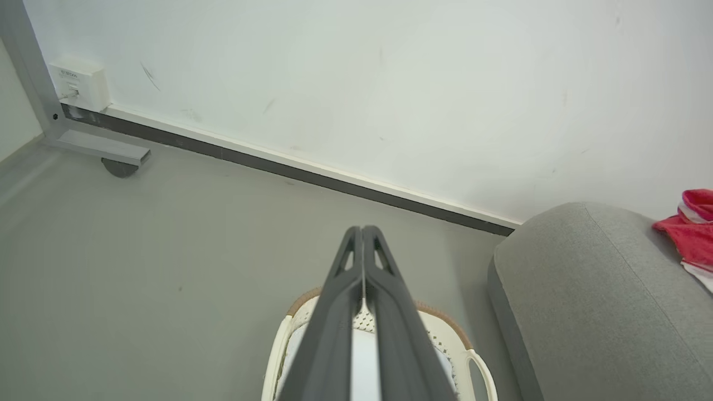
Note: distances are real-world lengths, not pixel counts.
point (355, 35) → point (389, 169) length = 0.33 m
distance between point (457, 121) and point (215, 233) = 0.62 m
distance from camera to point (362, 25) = 0.53 m
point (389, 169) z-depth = 0.76 m
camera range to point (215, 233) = 0.59 m
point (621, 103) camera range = 0.61 m
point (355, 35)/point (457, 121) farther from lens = point (457, 121)
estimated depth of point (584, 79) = 0.58 m
